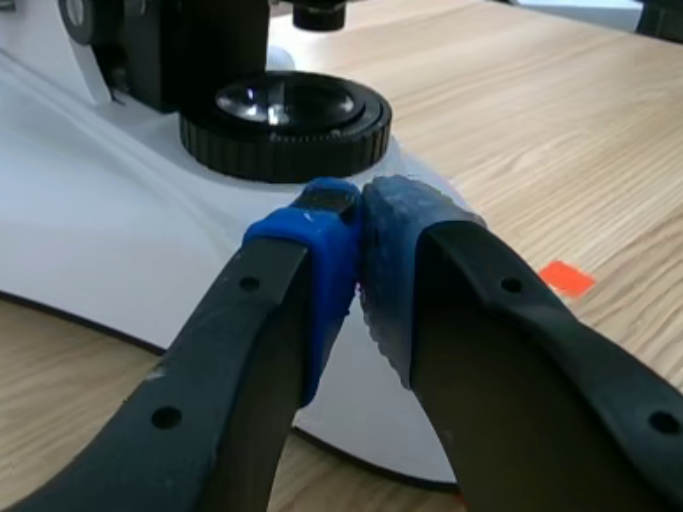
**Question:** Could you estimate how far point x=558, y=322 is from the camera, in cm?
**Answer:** 9.6 centimetres

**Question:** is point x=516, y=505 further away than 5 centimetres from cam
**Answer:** yes

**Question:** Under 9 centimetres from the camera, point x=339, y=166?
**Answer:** no

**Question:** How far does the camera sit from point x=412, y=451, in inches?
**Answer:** 7.1 inches

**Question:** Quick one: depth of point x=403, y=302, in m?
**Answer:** 0.127 metres

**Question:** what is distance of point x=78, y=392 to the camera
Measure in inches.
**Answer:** 8.6 inches

